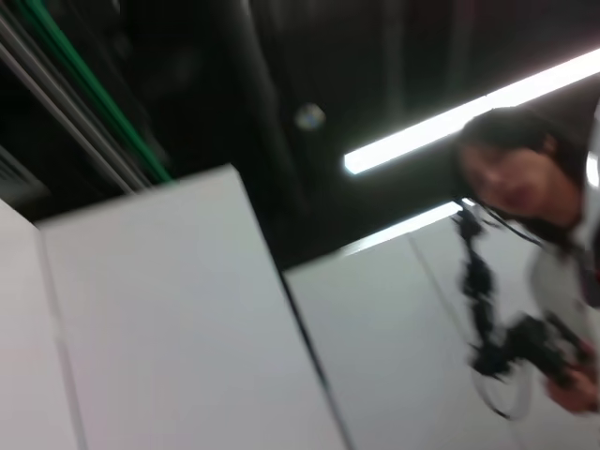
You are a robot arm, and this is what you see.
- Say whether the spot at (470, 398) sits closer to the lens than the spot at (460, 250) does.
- yep
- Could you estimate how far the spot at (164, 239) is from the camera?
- 1.04 m
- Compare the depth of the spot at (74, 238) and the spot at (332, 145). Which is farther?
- the spot at (332, 145)
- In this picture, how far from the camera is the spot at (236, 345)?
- 0.96 m
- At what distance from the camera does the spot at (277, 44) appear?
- 2.79 m
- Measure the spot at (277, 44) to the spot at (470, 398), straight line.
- 2.00 m
